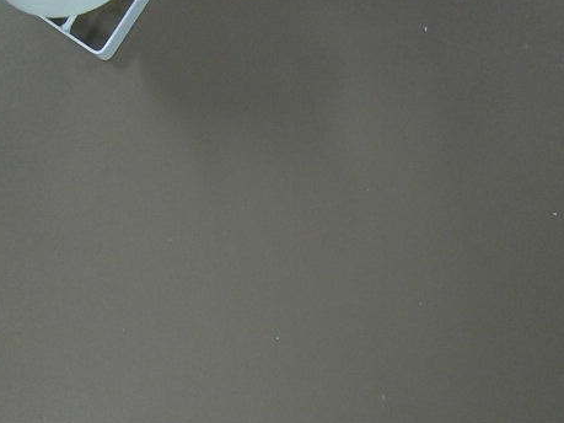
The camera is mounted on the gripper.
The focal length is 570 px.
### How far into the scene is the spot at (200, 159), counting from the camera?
34.6 centimetres

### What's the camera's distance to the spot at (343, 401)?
35.0 centimetres

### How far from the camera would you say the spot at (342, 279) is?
34.8 centimetres

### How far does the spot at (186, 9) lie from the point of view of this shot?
34.3 centimetres

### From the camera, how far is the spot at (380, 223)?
34.6 centimetres

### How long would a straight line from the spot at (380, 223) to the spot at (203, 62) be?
14.3 centimetres

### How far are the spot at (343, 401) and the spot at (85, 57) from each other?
26.1 centimetres

